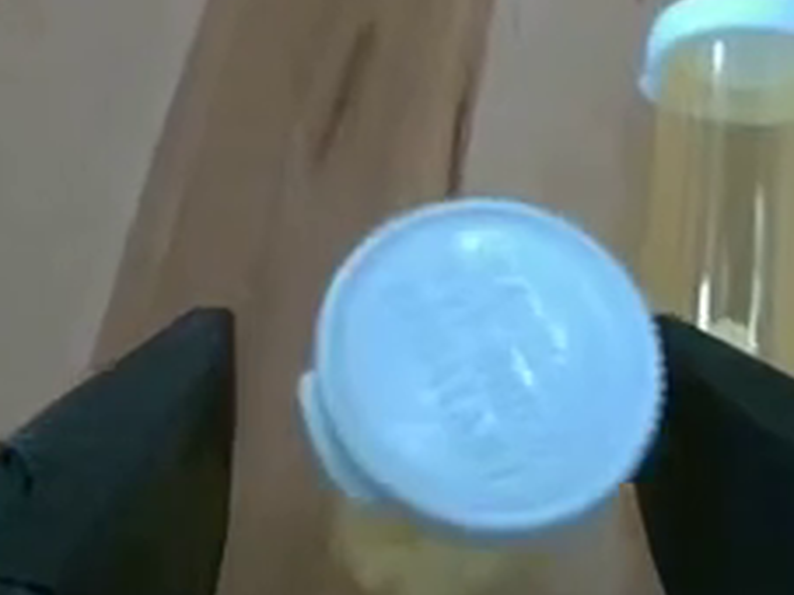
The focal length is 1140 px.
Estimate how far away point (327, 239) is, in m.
0.155
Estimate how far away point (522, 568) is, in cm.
13.6
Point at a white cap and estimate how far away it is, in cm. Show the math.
Position in the image: (484, 372)
Opposite edges: (319, 311), (654, 423)
Apparent span = √((654 - 319)² + (423 - 311)²) = 353 px
True span ≈ 2.6 cm
Distance = focal length · true span / apparent span = 1140 · 2.6 / 353 = 8.4 cm
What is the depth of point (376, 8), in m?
0.173
